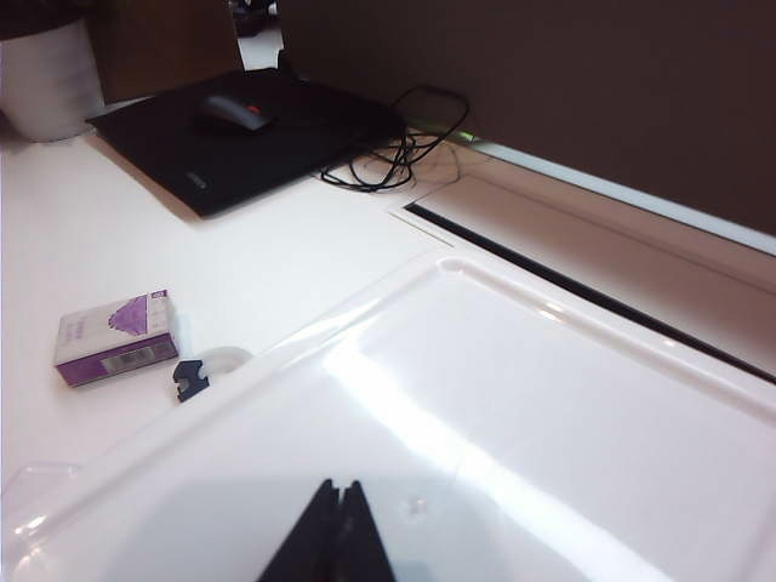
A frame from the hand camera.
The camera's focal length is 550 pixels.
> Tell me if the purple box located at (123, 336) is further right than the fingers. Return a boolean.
False
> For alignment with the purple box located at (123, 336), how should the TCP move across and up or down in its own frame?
17.8 centimeters to the left, 13.9 centimeters down
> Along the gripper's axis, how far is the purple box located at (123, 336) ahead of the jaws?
About 23.5 centimeters
